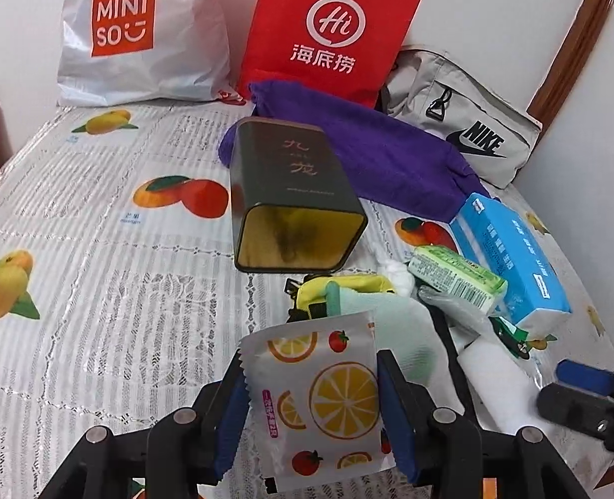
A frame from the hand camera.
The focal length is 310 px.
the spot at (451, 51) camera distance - 0.502 metres.
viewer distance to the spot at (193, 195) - 0.247 metres.
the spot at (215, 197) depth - 0.253 metres.
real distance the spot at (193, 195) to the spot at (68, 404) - 0.187 metres.
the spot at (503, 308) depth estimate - 0.239 metres.
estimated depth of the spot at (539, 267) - 0.238 metres.
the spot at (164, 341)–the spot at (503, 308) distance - 0.277 metres.
